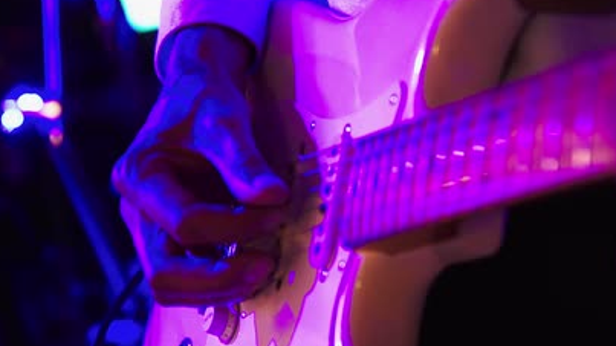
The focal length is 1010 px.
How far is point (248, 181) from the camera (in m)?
0.62
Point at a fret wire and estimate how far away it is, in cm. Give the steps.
Location: (425, 167)
Edge pixels: (419, 221), (430, 117)
Apparent size = √((430 - 419)² + (221 - 117)²) = 105 px
True size ≈ 5.3 cm
Depth = focal length · true size / apparent size = 1010 · 5.3 / 105 = 51.0 cm
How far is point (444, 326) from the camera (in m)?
0.58
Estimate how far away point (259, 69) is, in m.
0.76
